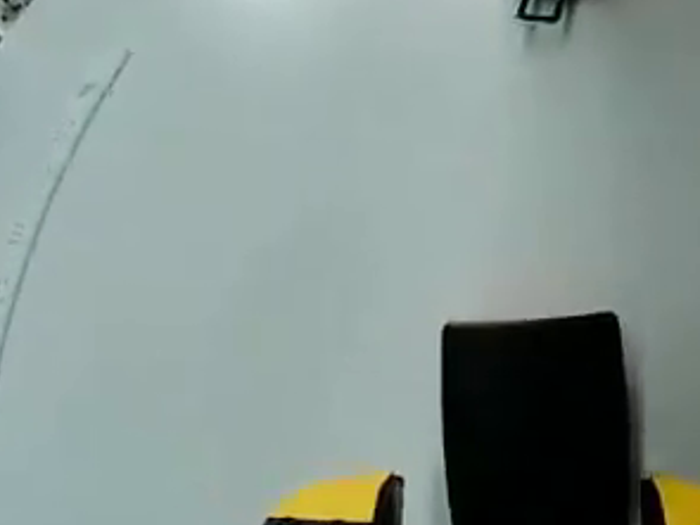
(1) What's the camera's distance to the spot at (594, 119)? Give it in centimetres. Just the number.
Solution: 17.2
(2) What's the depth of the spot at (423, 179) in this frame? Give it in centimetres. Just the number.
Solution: 18.8
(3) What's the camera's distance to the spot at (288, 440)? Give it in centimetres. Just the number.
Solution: 16.5
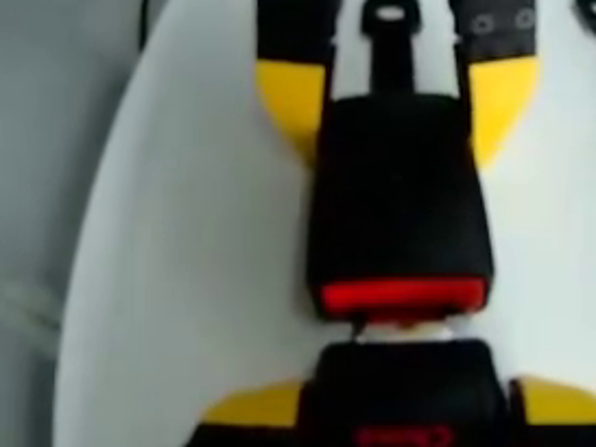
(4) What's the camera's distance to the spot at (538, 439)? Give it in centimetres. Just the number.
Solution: 7.4
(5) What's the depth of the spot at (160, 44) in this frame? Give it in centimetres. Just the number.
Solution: 21.8
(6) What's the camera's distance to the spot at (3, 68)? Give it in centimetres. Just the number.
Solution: 16.4
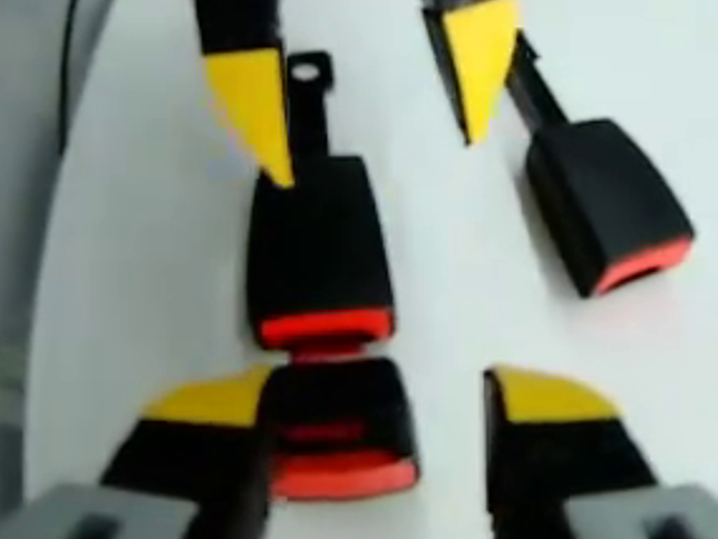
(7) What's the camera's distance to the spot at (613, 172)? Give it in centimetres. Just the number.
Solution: 19.2
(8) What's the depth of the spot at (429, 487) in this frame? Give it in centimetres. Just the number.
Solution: 17.5
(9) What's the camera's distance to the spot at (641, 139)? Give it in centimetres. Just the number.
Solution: 23.3
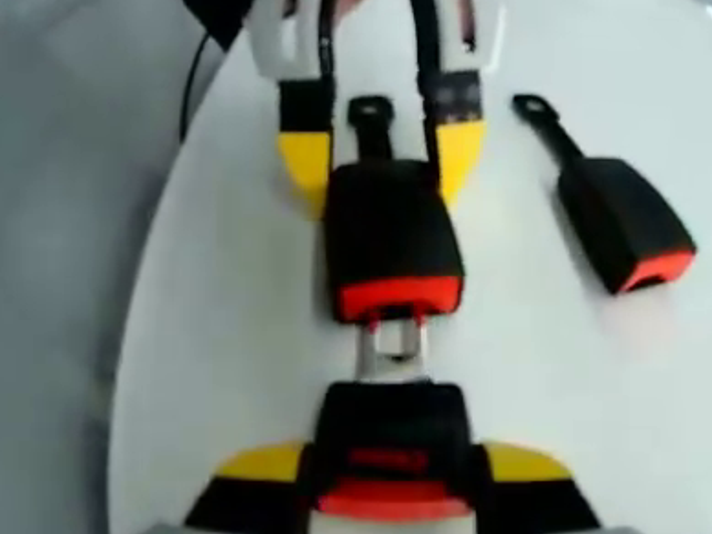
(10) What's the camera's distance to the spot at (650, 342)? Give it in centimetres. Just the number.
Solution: 13.6
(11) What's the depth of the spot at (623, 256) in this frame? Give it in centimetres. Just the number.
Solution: 13.5
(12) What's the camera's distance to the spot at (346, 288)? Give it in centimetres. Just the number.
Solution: 13.0
